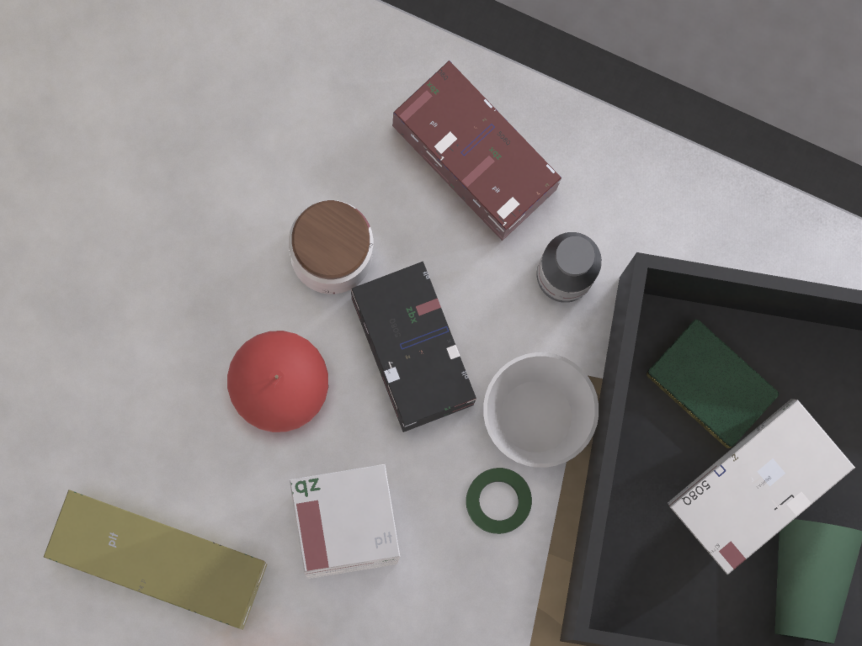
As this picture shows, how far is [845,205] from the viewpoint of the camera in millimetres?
3729

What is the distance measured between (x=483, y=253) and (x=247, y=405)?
0.238 meters

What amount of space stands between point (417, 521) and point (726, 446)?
25.7cm

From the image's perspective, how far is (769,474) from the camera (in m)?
2.631

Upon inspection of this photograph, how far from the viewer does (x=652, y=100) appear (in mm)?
3736

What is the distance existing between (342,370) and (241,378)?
0.341ft

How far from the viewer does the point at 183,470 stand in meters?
2.748

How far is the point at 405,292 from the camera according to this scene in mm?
2690

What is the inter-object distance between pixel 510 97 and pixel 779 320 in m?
0.285

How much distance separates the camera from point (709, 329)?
276.5 cm

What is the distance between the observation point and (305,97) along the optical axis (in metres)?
2.780

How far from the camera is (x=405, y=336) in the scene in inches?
105.75

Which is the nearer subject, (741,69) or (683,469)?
(683,469)

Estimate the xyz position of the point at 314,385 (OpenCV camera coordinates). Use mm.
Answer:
(-92, 50, 2693)

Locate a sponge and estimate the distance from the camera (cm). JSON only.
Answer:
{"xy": [712, 383], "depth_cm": 273.4}

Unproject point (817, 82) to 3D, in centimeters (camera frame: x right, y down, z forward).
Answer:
(39.1, -24.3, 343.7)

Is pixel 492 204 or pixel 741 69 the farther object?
pixel 741 69
